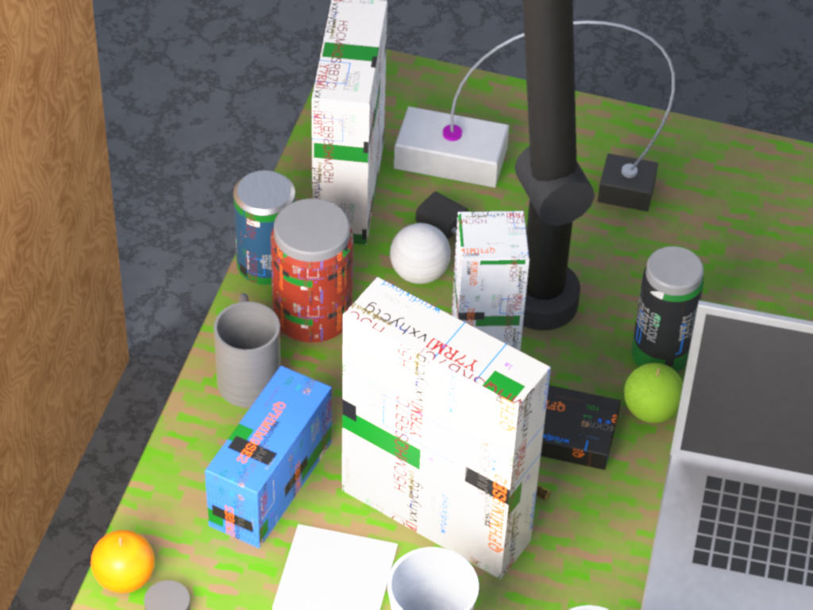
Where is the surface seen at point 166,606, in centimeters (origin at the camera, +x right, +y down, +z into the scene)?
(-23.5, 29.4, 224.9)

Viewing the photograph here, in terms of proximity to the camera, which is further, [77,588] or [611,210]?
[77,588]

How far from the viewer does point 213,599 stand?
7.465ft

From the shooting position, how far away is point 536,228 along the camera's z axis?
2.417 meters

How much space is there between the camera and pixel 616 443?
2415 millimetres

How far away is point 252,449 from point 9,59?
655mm

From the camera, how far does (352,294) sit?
254.1 centimetres

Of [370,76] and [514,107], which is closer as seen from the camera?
[370,76]

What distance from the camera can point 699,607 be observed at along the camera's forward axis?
7.446 ft

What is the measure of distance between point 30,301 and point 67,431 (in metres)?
0.335

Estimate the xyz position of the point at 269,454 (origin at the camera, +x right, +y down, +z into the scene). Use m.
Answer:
(-0.135, 0.148, 2.275)

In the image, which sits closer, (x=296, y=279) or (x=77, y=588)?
(x=296, y=279)

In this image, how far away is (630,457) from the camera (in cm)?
240.3

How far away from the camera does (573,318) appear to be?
252.5 cm

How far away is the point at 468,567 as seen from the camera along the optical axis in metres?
2.185

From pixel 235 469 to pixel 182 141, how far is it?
1.552m

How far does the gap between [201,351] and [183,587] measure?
315 millimetres
